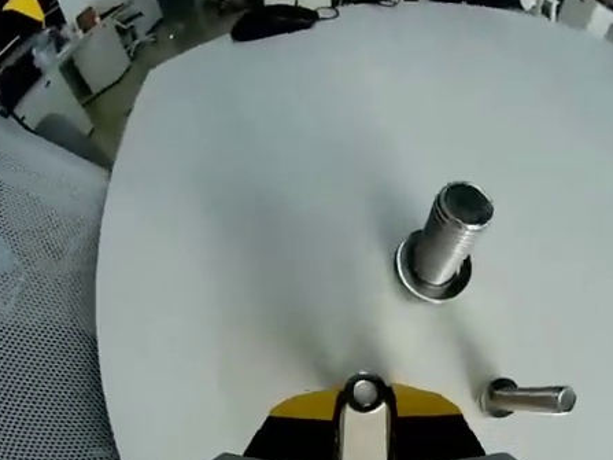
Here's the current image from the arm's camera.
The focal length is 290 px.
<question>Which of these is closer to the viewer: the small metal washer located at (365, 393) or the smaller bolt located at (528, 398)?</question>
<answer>The nearer to the camera, of the small metal washer located at (365, 393) and the smaller bolt located at (528, 398), is the smaller bolt.</answer>
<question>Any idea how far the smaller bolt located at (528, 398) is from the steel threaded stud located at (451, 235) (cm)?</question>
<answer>The vector from the smaller bolt located at (528, 398) to the steel threaded stud located at (451, 235) has a length of 6.4 cm.</answer>
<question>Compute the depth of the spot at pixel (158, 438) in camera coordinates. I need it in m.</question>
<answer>The estimated depth of the spot at pixel (158, 438) from the camera is 0.115 m.</answer>
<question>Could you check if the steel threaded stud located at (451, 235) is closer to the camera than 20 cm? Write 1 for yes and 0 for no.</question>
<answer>1</answer>
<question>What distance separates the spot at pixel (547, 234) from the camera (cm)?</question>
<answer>From the viewpoint of this photo, the spot at pixel (547, 234) is 13.2 cm away.</answer>
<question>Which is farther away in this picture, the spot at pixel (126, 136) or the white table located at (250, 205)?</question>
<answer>Of the spot at pixel (126, 136) and the white table located at (250, 205), the more distant from the viewpoint is the spot at pixel (126, 136).</answer>
